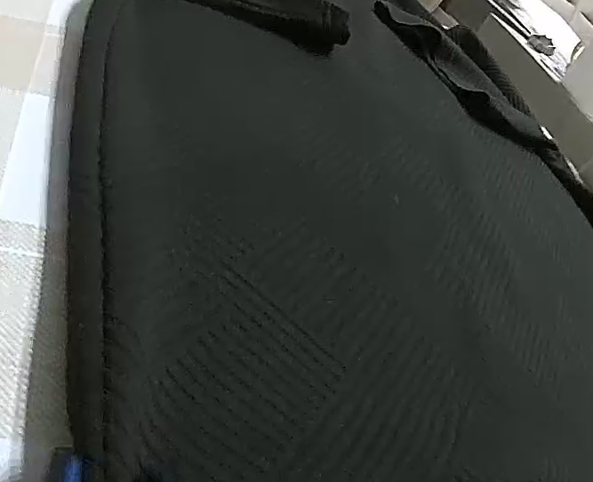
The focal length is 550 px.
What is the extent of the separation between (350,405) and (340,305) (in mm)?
46

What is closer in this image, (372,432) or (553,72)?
(372,432)

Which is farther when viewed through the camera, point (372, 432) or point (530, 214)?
point (530, 214)

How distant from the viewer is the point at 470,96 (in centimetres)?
55.9

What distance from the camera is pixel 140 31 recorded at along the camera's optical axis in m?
0.307

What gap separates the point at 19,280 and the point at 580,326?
0.377 m

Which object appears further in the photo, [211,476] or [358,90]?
[358,90]

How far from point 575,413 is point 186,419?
25.4 cm

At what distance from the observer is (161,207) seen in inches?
8.13

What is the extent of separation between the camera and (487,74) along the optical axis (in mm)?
684

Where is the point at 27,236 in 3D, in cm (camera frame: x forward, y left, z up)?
(17.4, 9.2, 0.3)

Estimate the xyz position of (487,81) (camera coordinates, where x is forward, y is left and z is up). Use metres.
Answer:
(0.623, -0.241, 0.194)

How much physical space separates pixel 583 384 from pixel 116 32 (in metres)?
0.359

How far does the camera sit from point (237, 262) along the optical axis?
0.208m

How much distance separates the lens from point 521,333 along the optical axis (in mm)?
305

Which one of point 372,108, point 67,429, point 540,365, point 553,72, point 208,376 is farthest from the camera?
point 553,72

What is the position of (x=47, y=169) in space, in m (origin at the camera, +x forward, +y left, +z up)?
(0.201, 0.096, 0.031)

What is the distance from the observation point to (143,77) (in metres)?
0.270

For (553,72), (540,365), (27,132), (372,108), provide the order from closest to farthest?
1. (27,132)
2. (540,365)
3. (372,108)
4. (553,72)

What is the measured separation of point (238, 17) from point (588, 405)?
0.361m

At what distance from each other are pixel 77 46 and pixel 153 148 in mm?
102

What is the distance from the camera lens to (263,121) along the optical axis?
0.296 m

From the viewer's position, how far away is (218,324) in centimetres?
18.1
